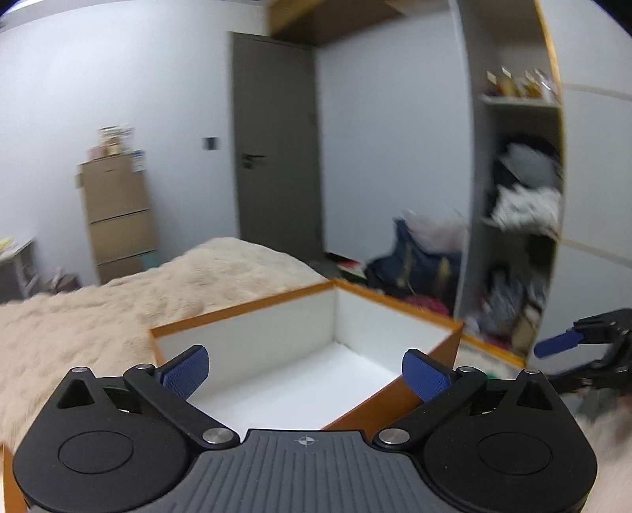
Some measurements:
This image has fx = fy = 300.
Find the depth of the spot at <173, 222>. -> about 189 cm
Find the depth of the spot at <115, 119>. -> about 143 cm
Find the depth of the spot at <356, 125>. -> about 196 cm
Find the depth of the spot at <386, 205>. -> about 196 cm
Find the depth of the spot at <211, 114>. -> about 180 cm
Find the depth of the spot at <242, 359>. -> about 40 cm
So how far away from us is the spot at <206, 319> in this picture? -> about 36 cm
